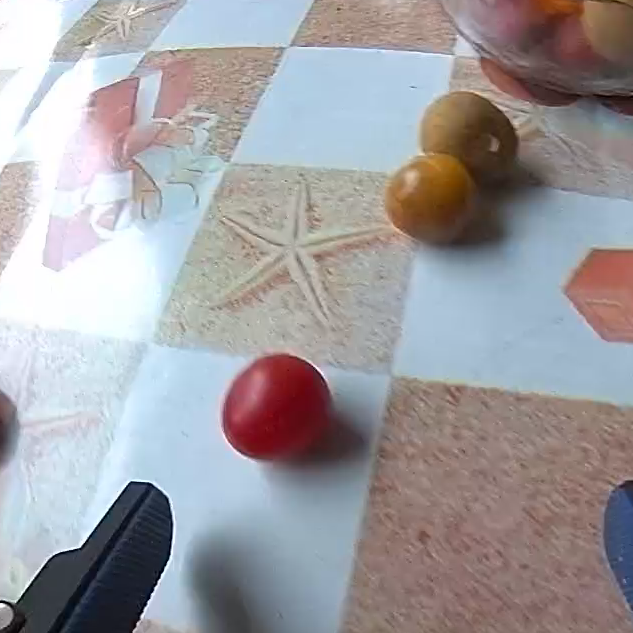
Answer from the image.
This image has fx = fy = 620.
[request] Hey, how would you shift the kiwi @ (468, 136) so it ends up where the small orange fruit @ (430, 195) is? Use the camera's left/right, up/down and forward/back. Use inches. Use signs: + is left and down and forward.
[reply] +0.4, +0.7, -0.3
[request] The kiwi wider than 2 in? Yes or no?
[reply] no
[request] Does the small orange fruit @ (430, 195) measure narrower than 1.8 in? Yes or no?
[reply] yes
